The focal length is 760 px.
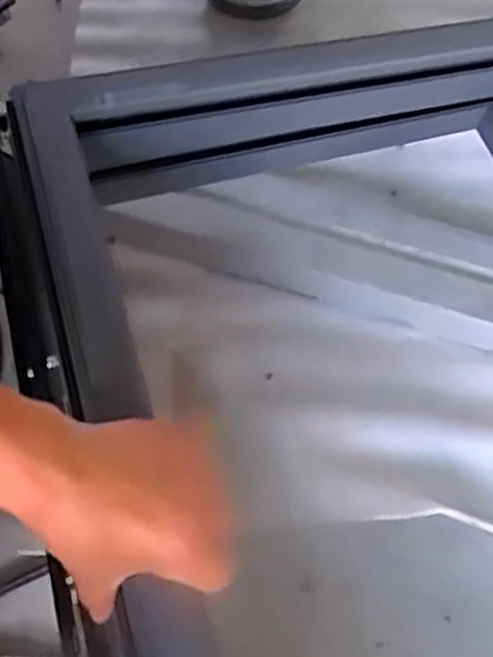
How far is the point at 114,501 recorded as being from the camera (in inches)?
15.37

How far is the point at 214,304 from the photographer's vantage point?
2.513ft

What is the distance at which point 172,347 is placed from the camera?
2.344 feet

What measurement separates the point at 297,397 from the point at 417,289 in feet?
0.570

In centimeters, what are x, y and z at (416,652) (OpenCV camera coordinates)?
(13.7, 25.9, 66.1)

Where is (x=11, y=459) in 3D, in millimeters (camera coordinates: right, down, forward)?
(-110, 60, 360)

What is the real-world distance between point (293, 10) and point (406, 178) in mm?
306

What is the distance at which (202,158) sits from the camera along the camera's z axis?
0.714 meters

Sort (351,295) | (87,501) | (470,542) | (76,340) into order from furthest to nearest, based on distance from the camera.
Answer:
(351,295) > (470,542) > (76,340) > (87,501)

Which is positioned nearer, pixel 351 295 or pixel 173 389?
pixel 173 389

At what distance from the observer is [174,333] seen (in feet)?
2.393

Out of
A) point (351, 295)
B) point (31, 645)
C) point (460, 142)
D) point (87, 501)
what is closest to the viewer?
point (87, 501)

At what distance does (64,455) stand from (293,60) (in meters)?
0.396

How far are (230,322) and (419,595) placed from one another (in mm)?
288

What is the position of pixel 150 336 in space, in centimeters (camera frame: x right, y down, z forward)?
(-9.1, 0.6, 71.8)

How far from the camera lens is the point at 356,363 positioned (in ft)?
2.424

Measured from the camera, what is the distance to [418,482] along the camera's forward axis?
671mm

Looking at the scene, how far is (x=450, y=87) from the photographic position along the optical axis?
707 mm

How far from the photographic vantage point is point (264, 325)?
76.0 centimetres

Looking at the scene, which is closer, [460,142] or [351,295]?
[351,295]

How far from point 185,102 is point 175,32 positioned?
17.30 inches

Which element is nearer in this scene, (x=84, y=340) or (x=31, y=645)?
(x=84, y=340)

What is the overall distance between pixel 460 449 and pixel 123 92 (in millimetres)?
429
